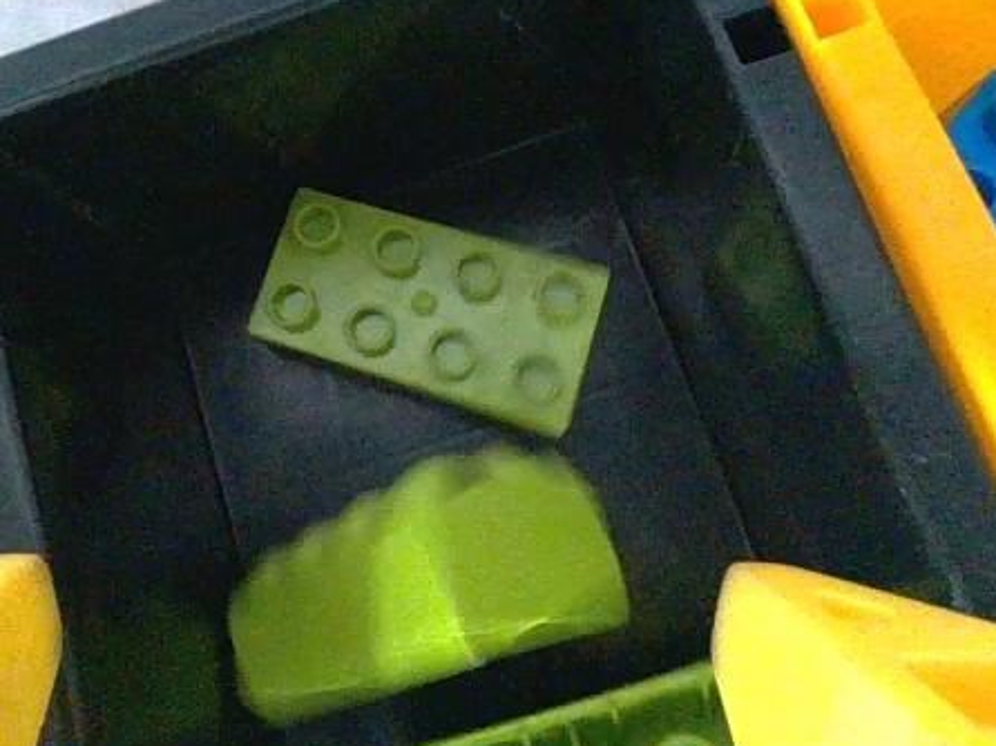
Moving sideways, through which edge could the yellow bin near column 930, row 12 leave the frame after the shorter trip: left or right? right
Say the yellow bin near column 930, row 12 is blown leftward. Does it drift toward the edge or the middle of the image? the middle
